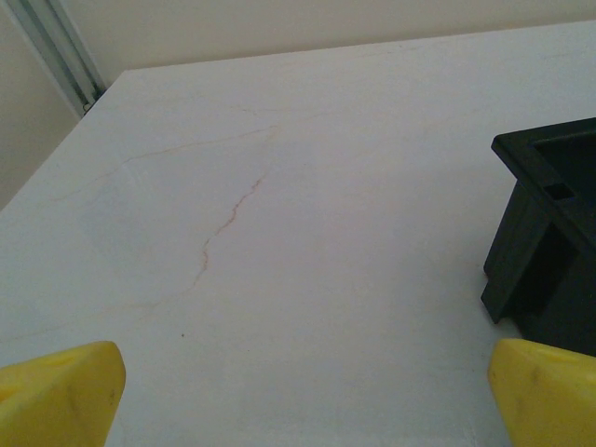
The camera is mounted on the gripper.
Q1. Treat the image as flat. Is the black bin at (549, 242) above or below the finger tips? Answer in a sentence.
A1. The black bin at (549, 242) appears above the finger tips in the image.

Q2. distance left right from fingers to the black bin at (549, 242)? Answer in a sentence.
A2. The arm's lateral step to align the jaws with the black bin at (549, 242) is 0.084m right.

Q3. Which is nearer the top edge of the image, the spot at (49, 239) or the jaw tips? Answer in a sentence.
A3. The spot at (49, 239) is closer to the top edge than the jaw tips.

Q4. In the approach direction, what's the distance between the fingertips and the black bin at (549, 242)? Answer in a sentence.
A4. Measured along the approach axis, the fingertips are short of the black bin at (549, 242) by 0.041m.

